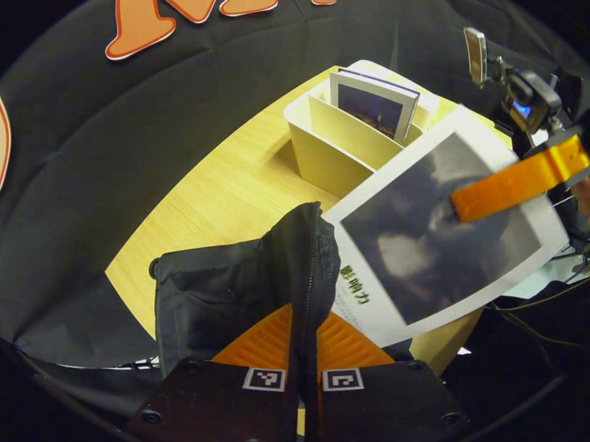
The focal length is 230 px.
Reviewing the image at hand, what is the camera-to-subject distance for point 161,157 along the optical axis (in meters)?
0.437

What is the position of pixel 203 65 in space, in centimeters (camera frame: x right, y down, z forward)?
(-18.5, -35.3, 33.1)

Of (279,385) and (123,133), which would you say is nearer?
(279,385)

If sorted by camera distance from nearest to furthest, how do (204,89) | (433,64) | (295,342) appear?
(295,342) < (204,89) < (433,64)

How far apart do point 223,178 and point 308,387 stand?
54.5 centimetres

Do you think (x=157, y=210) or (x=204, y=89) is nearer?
(x=204, y=89)

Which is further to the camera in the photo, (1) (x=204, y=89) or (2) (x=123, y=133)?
(1) (x=204, y=89)

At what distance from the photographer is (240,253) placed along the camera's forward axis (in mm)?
359

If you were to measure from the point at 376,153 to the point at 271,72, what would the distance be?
40.4 centimetres

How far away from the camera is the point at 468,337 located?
31.5cm

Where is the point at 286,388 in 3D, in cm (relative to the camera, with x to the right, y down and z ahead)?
(-0.3, 6.6, 5.9)

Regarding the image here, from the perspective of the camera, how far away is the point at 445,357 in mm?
308

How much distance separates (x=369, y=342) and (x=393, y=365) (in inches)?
1.09

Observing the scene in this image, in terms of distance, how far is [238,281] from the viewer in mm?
336

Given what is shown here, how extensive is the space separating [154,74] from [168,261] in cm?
38.1

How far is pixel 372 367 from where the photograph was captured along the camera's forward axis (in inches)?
2.62

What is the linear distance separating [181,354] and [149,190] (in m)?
0.418

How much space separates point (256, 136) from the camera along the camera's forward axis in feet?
1.928

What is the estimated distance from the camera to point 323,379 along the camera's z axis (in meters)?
0.064

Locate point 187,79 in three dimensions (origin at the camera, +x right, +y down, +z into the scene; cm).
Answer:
(-21.3, -31.4, 33.2)

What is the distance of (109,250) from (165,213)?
0.667 feet

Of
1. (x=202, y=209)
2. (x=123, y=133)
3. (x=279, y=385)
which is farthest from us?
(x=202, y=209)

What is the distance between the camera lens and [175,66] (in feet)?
0.925
